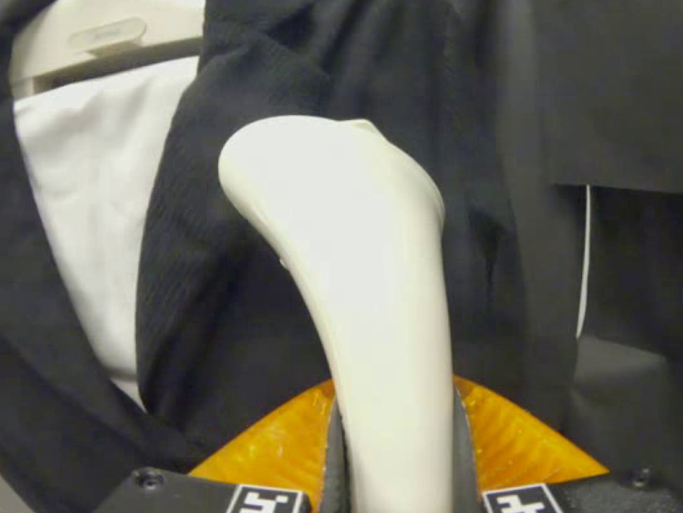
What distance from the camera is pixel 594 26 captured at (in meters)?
0.463

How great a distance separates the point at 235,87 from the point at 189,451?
206 millimetres

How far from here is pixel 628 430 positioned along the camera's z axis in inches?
25.64

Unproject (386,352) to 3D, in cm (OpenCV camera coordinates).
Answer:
(1.2, 3.1, 11.5)

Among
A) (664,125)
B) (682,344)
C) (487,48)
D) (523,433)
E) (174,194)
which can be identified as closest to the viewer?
(523,433)

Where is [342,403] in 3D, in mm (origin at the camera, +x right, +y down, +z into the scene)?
(-1, 51, 118)

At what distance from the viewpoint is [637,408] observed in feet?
2.089

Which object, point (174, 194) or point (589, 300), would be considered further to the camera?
point (589, 300)

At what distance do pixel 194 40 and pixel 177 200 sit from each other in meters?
0.098

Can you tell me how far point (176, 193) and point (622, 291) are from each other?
76.9 cm

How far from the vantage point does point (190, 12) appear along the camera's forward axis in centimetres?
17.3

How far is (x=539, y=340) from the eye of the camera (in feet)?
2.386

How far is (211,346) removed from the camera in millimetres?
186

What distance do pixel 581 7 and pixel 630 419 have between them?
36.23 inches

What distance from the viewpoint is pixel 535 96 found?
25.42 inches

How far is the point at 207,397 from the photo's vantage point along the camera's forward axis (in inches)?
7.45

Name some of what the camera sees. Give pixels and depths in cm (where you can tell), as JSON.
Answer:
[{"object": "steamer", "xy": [368, 313], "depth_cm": 11.8}, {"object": "white shirt", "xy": [96, 185], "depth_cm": 17.7}, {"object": "black jacket", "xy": [238, 296], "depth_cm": 18.3}, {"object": "pale hanger", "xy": [120, 3]}]

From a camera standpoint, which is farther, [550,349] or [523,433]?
[550,349]
